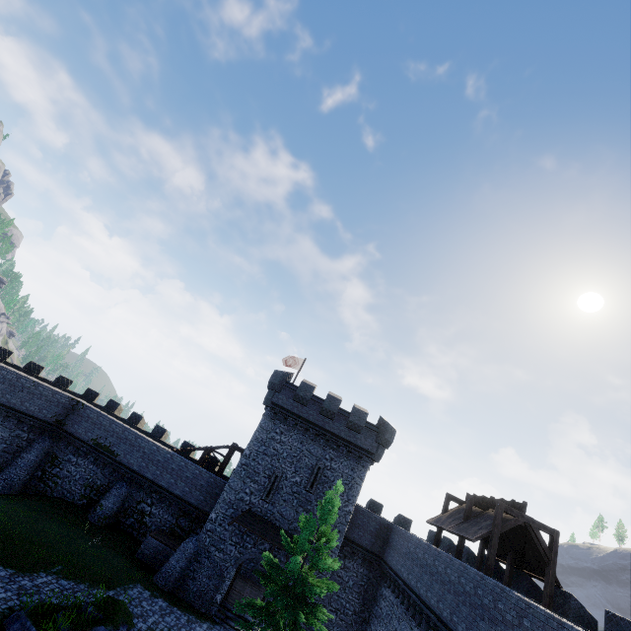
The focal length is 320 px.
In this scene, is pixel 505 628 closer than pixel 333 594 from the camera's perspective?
Yes

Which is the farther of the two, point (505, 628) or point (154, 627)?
point (154, 627)

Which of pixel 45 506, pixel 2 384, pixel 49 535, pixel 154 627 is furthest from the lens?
pixel 2 384

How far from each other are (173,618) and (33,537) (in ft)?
32.1

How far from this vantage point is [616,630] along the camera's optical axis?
12.0 meters

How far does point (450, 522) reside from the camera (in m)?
19.1

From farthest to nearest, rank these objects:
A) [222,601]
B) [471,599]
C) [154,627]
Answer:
[222,601] > [154,627] > [471,599]

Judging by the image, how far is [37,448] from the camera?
27516mm

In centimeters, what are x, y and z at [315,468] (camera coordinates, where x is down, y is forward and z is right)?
(1251, 2575, 4)

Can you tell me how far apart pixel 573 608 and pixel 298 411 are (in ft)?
62.7

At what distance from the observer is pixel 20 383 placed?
2712 cm

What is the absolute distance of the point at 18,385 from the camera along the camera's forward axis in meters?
27.0

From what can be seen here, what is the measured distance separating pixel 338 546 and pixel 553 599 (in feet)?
44.6

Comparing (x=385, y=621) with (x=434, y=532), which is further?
(x=434, y=532)

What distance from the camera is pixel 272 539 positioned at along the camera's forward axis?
76.1 feet

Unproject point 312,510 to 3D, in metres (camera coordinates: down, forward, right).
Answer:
(15.19, 24.61, -0.27)

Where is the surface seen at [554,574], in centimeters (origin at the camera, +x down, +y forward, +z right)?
(1228, 1497, 1134)

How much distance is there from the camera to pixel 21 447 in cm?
2747

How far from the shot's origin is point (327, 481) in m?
25.5

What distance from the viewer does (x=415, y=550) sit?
20.5 m

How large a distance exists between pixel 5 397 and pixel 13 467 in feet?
19.1

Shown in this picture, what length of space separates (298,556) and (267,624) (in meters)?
2.88

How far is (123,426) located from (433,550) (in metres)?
27.1
